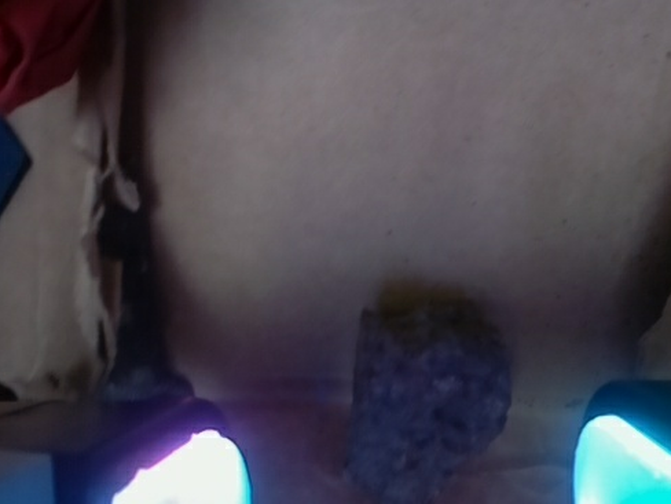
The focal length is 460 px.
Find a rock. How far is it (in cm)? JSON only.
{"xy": [432, 364], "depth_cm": 7.9}
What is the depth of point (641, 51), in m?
0.078
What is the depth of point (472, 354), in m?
0.079
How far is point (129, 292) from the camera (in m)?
0.093
